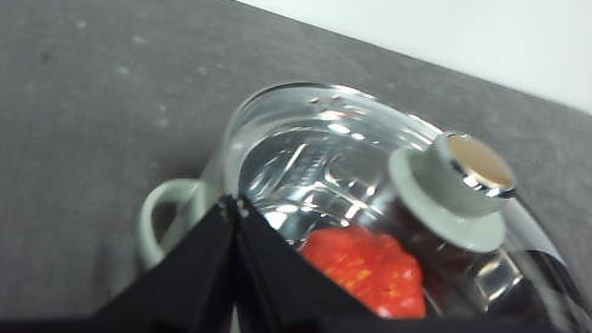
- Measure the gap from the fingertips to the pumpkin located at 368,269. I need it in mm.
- 207 mm.
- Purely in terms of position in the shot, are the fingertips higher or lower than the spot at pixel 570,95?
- Lower.
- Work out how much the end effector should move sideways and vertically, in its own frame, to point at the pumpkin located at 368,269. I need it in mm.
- Right 77 mm, then down 126 mm.
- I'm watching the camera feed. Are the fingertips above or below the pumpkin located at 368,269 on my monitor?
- Above.
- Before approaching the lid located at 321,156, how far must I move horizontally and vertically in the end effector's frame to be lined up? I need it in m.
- Right 0.062 m, then down 0.099 m.
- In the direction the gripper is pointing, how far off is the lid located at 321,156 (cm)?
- 23.3 cm.
